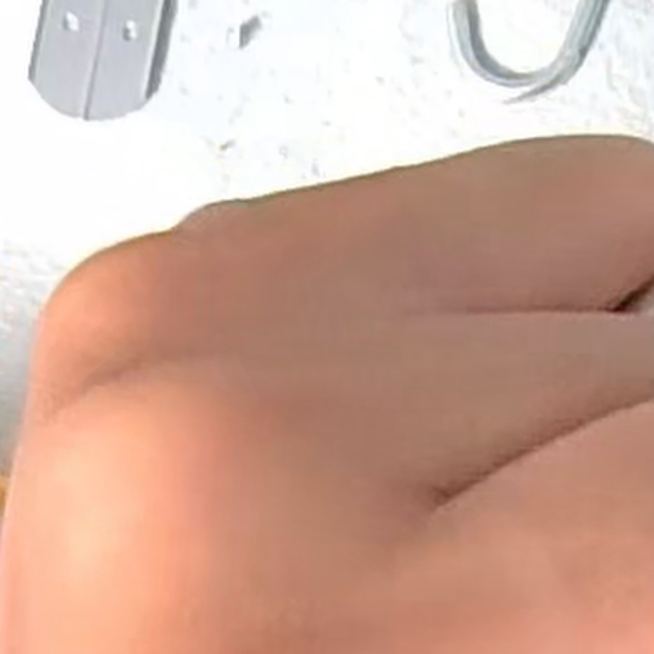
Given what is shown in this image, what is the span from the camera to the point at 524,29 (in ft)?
1.121

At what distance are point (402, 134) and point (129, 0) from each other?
8.6 cm

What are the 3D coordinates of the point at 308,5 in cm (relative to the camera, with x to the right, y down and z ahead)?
(-0.4, -8.9, 35.7)

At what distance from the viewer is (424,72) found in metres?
0.348

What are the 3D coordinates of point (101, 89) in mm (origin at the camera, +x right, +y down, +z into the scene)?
(-61, -65, 359)

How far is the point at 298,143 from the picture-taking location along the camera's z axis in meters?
0.349

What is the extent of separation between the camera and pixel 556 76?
0.338 m

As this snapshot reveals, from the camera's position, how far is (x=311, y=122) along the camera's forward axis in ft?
1.149

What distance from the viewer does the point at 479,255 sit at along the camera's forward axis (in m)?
0.096

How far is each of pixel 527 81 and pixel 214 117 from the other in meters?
0.087

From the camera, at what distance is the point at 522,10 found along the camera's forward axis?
1.126ft

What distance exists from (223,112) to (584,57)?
0.332 feet

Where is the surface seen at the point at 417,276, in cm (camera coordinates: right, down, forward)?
(0.7, -0.4, 9.5)

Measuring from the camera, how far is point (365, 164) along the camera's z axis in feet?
1.133

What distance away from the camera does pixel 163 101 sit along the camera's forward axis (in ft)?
1.170
